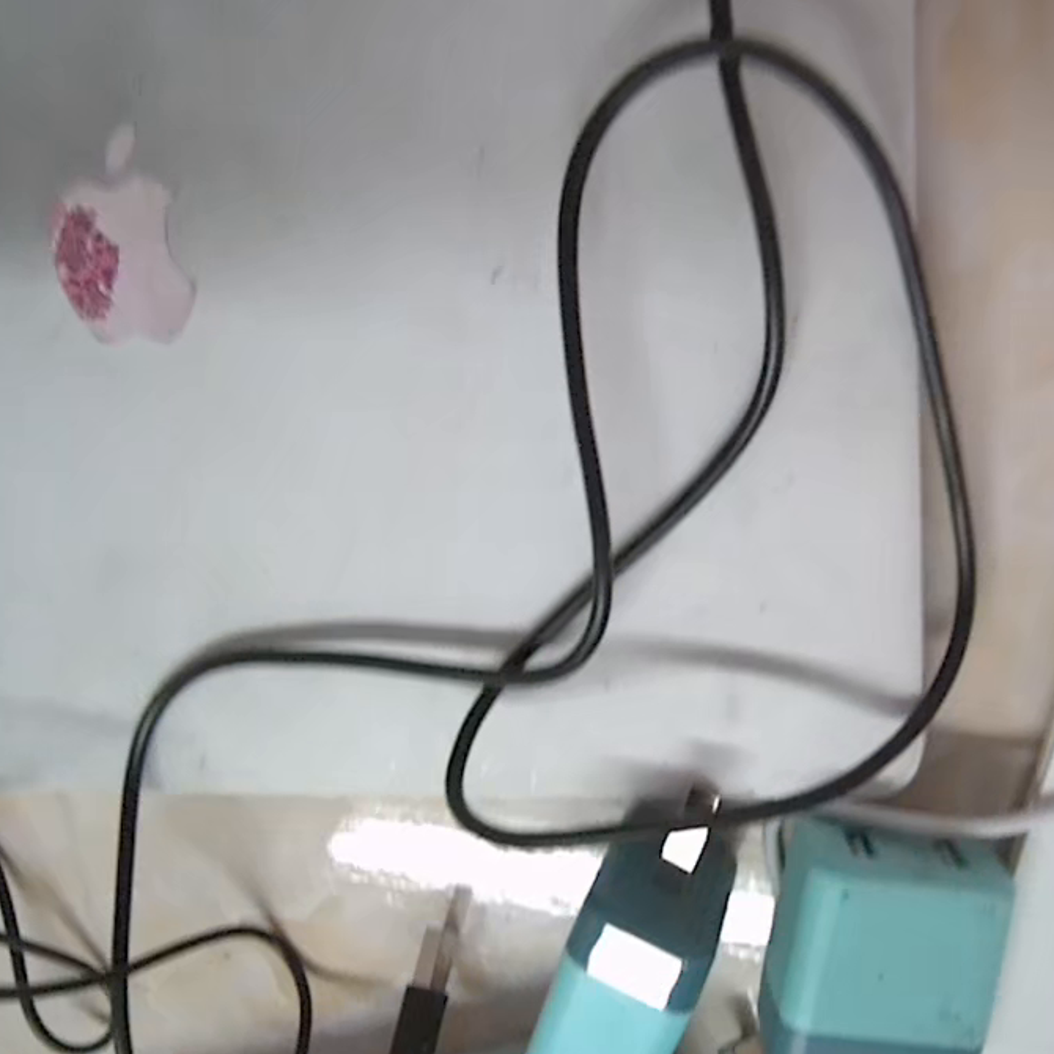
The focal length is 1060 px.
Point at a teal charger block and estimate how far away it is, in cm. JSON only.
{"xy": [892, 913], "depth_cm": 19.6}
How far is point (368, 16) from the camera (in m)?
0.186
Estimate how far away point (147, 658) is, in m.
0.229
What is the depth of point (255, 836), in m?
0.253
